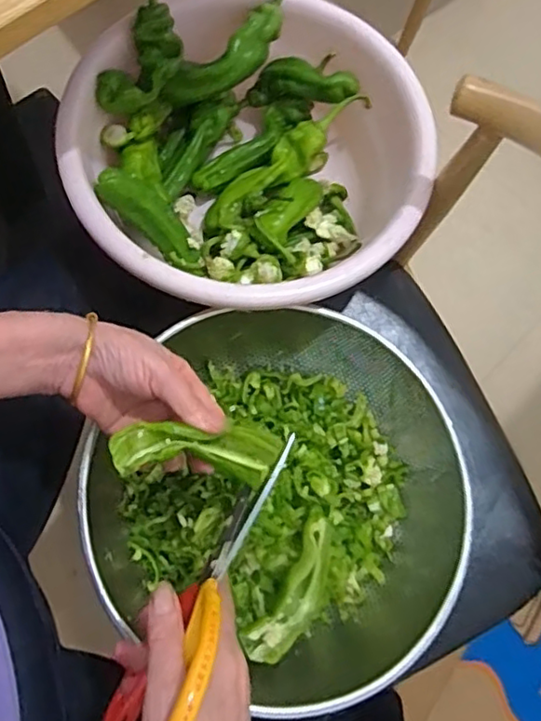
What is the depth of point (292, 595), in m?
0.479
